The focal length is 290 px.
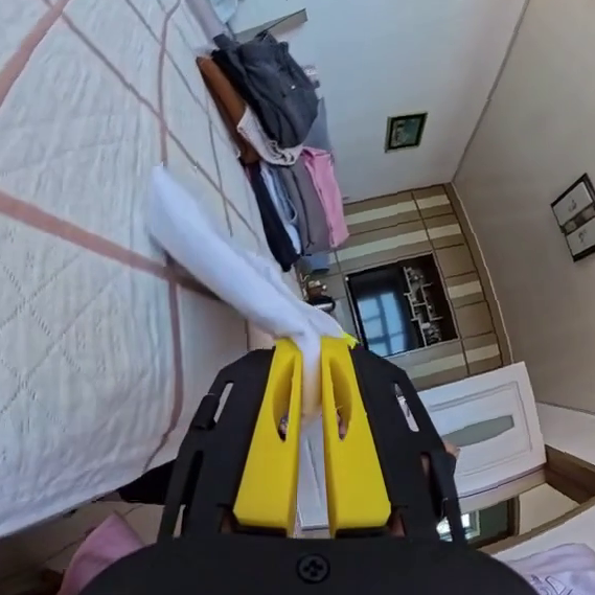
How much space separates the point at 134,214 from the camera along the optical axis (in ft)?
0.665

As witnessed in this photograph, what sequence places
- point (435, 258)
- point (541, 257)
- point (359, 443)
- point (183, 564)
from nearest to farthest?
point (183, 564)
point (359, 443)
point (541, 257)
point (435, 258)

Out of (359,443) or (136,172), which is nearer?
(359,443)

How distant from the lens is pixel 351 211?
12.270 ft

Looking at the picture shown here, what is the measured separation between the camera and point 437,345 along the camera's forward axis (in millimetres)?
3269

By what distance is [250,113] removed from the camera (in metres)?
0.588

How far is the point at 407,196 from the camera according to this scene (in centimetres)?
364.1

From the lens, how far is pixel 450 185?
11.553 ft

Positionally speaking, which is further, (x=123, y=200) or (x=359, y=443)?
(x=123, y=200)

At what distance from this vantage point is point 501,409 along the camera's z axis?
1700 mm

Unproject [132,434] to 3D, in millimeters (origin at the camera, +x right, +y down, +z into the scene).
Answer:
(-110, 86, 161)

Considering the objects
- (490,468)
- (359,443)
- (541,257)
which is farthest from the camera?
(541,257)

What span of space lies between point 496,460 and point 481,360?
1.786 m

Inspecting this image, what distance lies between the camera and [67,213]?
13.5 cm

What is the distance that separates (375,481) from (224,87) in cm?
70.8

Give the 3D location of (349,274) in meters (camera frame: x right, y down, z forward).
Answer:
(0.641, -0.291, 3.597)

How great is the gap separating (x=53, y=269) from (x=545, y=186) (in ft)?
9.609

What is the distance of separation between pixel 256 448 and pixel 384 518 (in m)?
0.038

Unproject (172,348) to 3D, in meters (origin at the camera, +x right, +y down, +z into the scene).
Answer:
(-0.096, 0.037, 0.209)

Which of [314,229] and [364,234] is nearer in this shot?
[314,229]

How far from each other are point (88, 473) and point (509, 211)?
338.5 cm

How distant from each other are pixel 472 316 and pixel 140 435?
3.786m

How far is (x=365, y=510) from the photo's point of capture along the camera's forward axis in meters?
0.055
